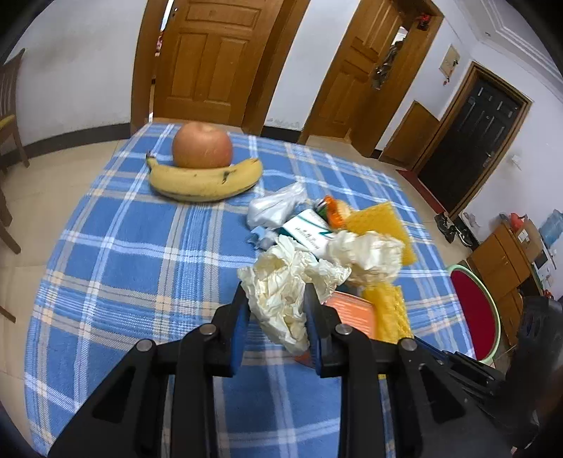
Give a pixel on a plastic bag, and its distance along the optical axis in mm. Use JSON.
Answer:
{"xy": [274, 208], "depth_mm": 212}

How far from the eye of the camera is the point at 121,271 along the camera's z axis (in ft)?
0.479

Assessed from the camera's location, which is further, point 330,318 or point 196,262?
point 196,262

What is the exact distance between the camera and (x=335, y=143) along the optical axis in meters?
2.123

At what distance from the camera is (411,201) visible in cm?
187.6

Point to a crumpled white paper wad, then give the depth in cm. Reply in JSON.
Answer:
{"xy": [281, 282], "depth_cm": 9.9}

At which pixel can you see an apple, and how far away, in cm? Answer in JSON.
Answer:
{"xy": [202, 144], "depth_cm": 21.0}

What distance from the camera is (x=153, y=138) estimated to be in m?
0.281

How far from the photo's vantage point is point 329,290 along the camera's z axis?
0.352 ft

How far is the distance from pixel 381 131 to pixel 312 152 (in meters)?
2.101

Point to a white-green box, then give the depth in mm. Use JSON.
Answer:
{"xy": [306, 229], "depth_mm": 218}

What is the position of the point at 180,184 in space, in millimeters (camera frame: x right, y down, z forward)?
(-99, -49, 198)

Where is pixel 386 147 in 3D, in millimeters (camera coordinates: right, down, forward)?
(1270, -1006, 2179)

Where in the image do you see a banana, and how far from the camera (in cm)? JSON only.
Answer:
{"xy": [204, 183], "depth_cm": 20.4}

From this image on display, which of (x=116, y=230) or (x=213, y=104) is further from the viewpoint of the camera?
(x=213, y=104)

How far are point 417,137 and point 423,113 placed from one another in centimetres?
37.3

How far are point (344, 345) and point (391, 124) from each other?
8.258 ft

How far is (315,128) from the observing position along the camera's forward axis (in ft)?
6.615

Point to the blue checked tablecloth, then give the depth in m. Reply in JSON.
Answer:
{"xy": [140, 264], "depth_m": 0.157}

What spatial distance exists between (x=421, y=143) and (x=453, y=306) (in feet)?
9.407

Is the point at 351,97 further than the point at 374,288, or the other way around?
the point at 351,97

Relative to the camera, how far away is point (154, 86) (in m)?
1.219

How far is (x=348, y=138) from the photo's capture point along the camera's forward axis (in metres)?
2.336
